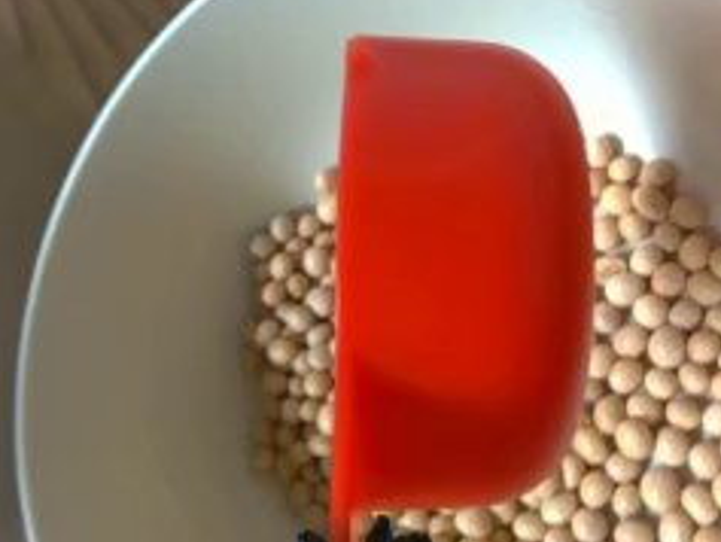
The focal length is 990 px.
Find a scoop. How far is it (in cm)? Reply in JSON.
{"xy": [466, 190], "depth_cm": 10.0}
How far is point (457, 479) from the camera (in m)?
0.100
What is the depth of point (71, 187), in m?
0.213
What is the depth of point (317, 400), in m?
0.235
